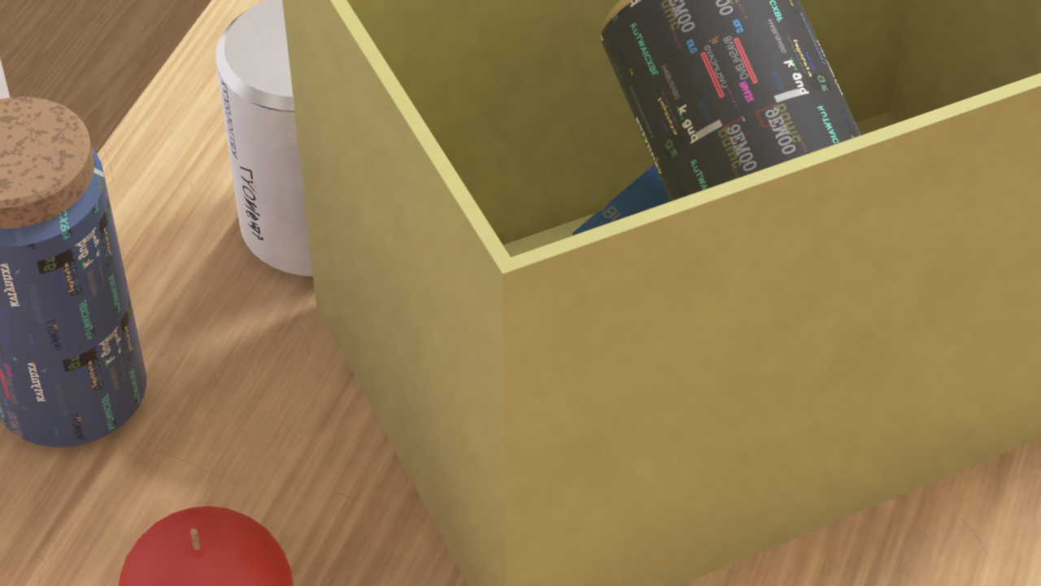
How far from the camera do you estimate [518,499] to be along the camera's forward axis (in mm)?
736

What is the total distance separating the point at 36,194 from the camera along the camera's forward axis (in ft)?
2.52

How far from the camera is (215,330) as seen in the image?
91.9cm

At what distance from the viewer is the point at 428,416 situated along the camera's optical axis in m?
0.80

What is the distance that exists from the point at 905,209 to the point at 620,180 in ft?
0.83

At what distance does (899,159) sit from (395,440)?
0.885 feet

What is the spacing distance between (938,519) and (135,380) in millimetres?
336

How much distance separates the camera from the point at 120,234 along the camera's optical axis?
3.143 feet

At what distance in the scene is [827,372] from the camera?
0.77 meters

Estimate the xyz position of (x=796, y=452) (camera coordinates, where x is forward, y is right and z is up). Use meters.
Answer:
(0.798, 0.105, -0.061)

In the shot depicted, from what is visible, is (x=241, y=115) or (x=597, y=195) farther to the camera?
(x=597, y=195)

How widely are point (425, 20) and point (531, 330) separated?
204 mm

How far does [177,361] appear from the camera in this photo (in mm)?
908

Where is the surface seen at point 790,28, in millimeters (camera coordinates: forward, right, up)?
(760, 98, 96)

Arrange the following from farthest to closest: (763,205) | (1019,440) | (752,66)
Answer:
(1019,440), (752,66), (763,205)

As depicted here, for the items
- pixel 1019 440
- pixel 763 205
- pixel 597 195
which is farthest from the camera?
pixel 597 195

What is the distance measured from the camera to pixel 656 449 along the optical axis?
75.4cm

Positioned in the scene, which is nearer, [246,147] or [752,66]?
[752,66]

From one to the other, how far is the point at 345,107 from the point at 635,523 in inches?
7.43

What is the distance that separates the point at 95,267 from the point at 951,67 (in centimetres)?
39.3

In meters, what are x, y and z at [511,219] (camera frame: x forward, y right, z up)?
(0.939, -0.004, 0.033)

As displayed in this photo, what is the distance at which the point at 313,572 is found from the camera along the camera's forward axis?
0.83 meters

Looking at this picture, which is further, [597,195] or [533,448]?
[597,195]
